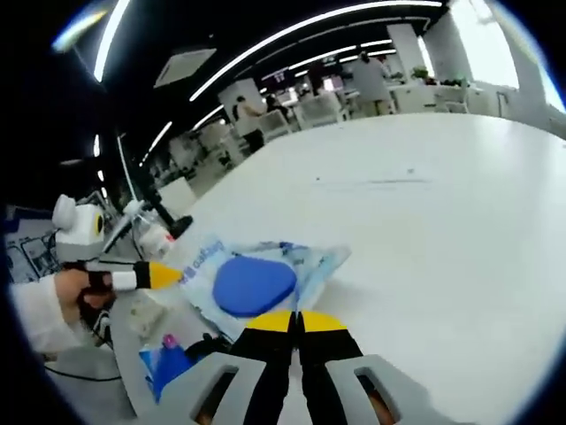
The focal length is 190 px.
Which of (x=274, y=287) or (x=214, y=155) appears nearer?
(x=274, y=287)

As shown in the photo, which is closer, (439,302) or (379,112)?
(439,302)

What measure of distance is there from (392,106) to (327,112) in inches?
40.75

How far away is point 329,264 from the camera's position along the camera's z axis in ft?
0.492

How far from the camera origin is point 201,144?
4201 mm

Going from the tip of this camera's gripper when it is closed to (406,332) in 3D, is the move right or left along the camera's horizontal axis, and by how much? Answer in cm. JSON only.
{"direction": "right", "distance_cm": 8.7}

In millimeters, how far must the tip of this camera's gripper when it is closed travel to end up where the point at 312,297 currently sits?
8

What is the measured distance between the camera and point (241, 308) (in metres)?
0.162

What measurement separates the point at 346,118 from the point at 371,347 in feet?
8.963

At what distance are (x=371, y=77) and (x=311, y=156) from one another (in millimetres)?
2273

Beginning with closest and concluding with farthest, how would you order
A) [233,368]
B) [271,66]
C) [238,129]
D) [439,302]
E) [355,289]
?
[233,368], [439,302], [355,289], [238,129], [271,66]

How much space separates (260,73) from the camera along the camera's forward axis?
151.43 inches

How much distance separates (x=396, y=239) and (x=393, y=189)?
0.369 ft

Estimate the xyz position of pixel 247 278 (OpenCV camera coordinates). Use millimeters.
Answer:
(-50, 63, 194)

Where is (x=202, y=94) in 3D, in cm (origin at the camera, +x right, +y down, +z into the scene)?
(-233.6, -330.9, 363.4)

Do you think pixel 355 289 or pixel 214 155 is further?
pixel 214 155

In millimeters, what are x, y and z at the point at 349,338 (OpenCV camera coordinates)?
(27, 55, 72)

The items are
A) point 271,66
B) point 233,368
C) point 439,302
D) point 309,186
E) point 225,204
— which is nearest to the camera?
point 233,368

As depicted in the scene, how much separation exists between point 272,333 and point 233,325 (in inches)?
4.07

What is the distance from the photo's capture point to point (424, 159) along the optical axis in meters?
0.302

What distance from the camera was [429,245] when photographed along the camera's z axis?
171 millimetres

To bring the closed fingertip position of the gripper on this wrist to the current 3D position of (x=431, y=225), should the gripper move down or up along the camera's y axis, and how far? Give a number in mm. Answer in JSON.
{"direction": "up", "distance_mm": 50}

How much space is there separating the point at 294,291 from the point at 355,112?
10.230 ft

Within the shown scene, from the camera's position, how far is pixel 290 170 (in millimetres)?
508

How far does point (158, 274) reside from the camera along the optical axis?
6.84 inches

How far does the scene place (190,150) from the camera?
413.1 centimetres

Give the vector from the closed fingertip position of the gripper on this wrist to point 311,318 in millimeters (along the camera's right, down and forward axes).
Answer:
(-1, -4, -38)
